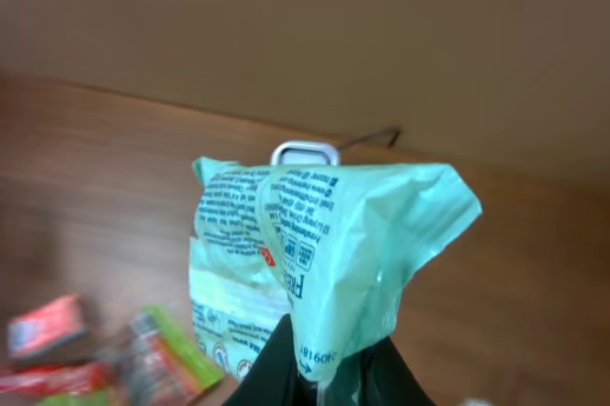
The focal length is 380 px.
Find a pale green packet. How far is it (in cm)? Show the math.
Position in the image: (330, 231)
Edge pixels: (332, 377), (337, 168)
Size in pixels = √((337 - 332)² + (377 - 168)²) = 209 px
Actual size ≈ 4.1 cm
Distance = focal length × actual size / size in pixels = 380 × 4.1 / 209 = 7.5 cm
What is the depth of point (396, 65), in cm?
45.7
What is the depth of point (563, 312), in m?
0.480
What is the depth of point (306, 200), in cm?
8.2
